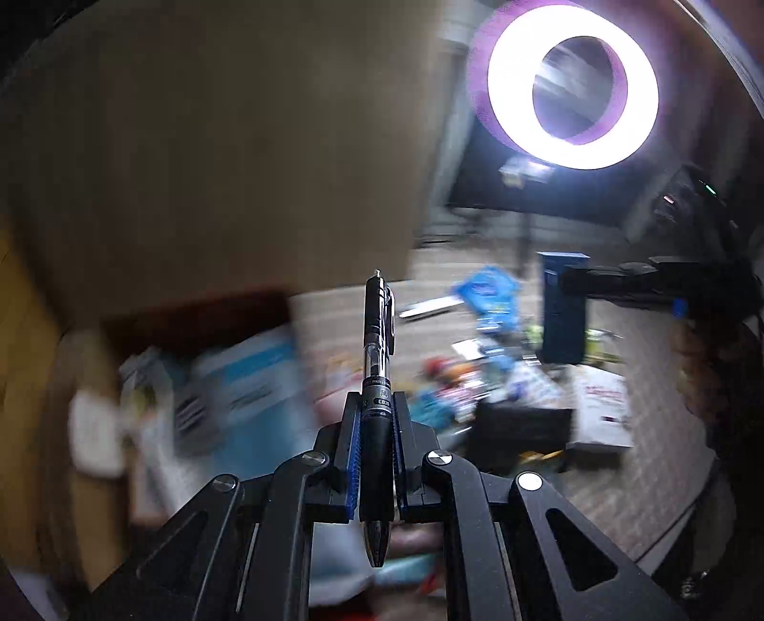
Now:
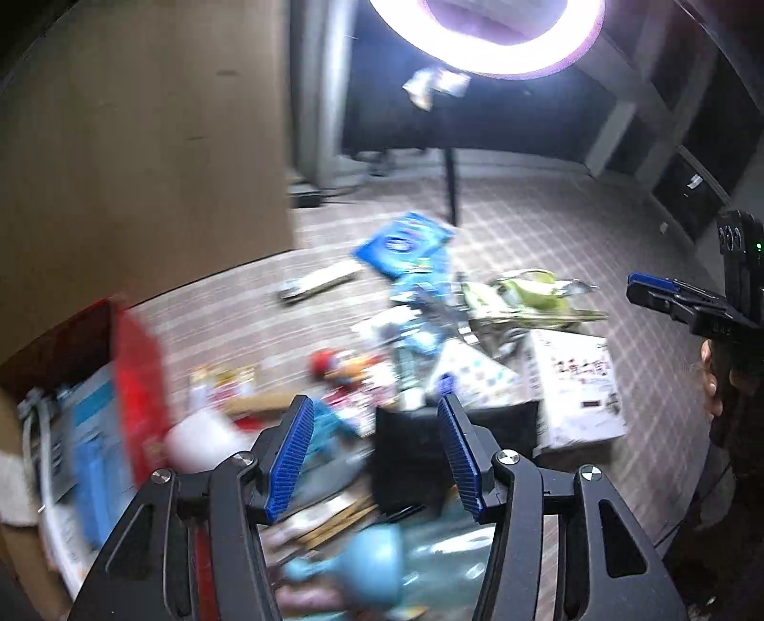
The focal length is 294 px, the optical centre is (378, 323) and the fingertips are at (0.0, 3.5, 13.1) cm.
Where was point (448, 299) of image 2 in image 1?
[517, 334]
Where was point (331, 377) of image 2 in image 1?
[440, 377]
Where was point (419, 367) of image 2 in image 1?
[498, 377]
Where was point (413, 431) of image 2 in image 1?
[496, 417]
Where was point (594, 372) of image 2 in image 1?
[613, 398]
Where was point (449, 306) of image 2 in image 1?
[517, 339]
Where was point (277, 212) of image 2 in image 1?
[405, 250]
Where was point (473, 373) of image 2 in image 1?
[532, 386]
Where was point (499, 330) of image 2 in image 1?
[549, 360]
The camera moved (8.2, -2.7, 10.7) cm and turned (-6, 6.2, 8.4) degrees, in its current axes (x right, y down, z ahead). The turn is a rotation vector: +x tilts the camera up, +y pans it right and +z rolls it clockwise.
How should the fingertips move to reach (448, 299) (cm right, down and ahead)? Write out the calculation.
Match in image 1: (517, 334)
Lens distortion: too large to triangulate
Depth by eye ~ 30.6 cm
Right of the camera ~ 7.6 cm
Down from the camera ~ -2.5 cm
Offset = (right, down, depth) - fingertips = (7.6, -2.5, 30.6) - (0.0, 3.5, 13.1) = (7.6, -6.0, 17.5) cm
Between the fingers? no
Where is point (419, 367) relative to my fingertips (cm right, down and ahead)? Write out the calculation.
Match in image 1: (498, 377)
Lens distortion: too large to triangulate
Depth by eye ~ 24.9 cm
Right of the camera = (x - centre x) * depth / focal length = (419 - 378) * 24.9 / 294 = 3.5 cm
Down from the camera = (y - centre y) * depth / focal length = (367 - 323) * 24.9 / 294 = 3.7 cm
Offset = (right, down, depth) - fingertips = (3.5, 3.7, 24.9) - (0.0, 3.5, 13.1) = (3.5, 0.2, 11.8) cm
Between the fingers? no
